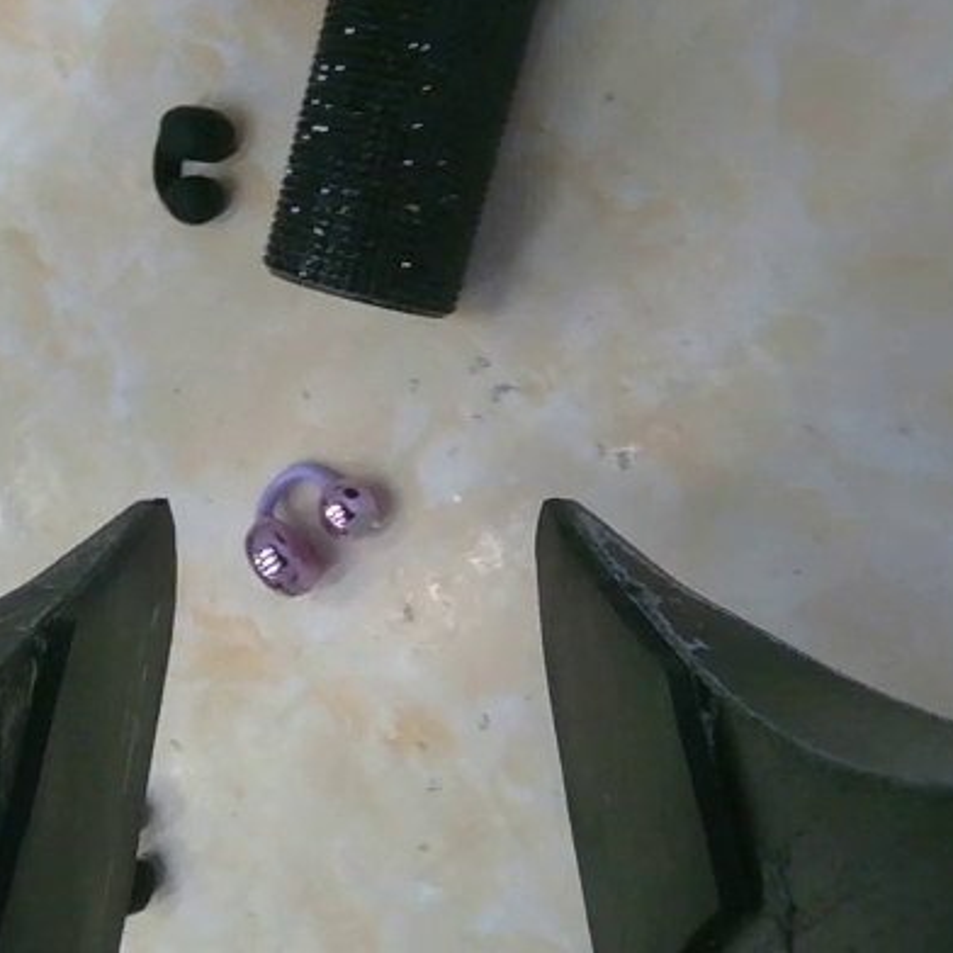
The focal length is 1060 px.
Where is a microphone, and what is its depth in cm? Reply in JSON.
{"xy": [424, 54], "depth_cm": 18.7}
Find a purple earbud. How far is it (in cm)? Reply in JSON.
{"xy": [302, 523], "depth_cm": 23.3}
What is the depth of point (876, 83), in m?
0.185
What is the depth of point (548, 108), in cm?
21.1
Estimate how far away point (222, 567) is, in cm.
24.2
